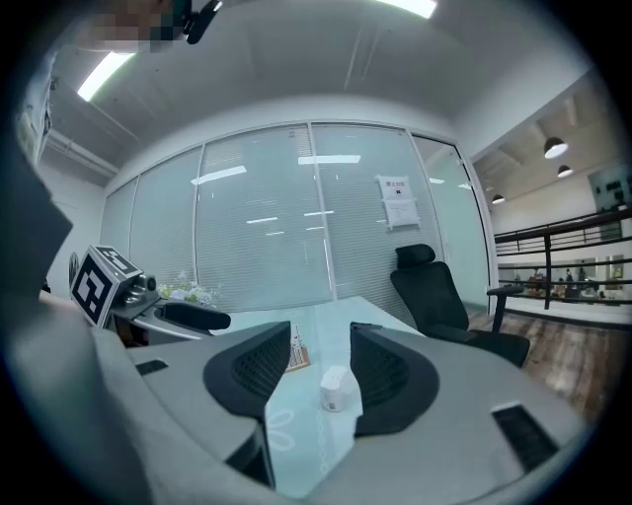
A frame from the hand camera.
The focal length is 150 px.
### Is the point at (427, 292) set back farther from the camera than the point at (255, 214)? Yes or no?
No.

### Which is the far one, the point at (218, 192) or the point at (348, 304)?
The point at (218, 192).

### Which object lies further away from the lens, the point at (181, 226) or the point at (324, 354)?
The point at (181, 226).

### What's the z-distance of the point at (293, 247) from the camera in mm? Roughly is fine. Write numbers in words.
One thousand eighty-eight millimetres.

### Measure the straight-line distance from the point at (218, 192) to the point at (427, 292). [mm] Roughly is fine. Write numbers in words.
One thousand eight hundred eight millimetres.

